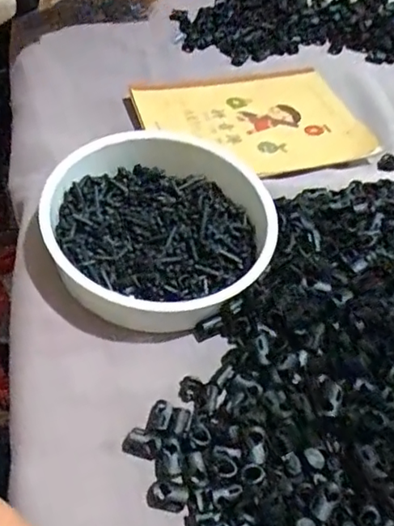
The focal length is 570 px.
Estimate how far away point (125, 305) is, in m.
0.389
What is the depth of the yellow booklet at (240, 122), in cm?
54.9
